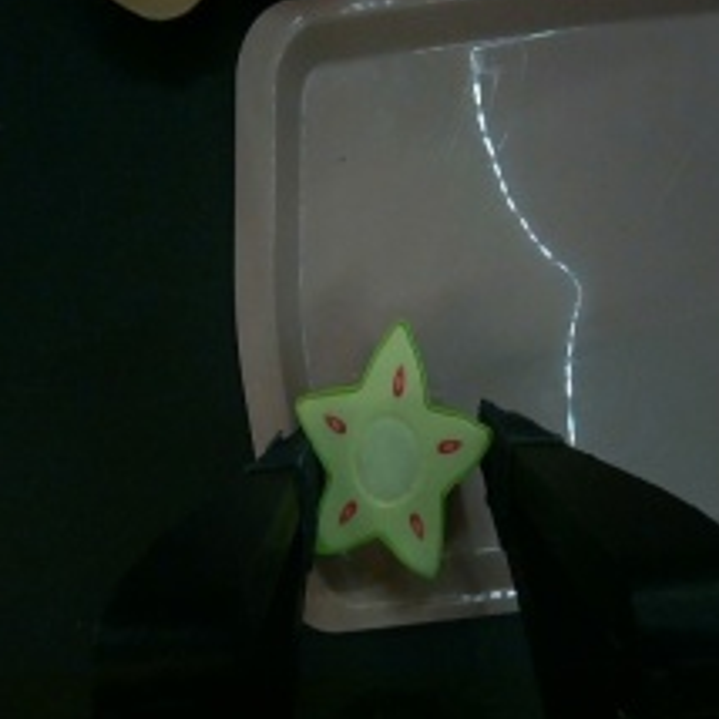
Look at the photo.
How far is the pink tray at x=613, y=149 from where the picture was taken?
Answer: Approximately 178 mm
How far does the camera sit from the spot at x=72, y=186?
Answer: Approximately 188 mm
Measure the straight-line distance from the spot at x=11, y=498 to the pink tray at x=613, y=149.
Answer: Approximately 226 mm
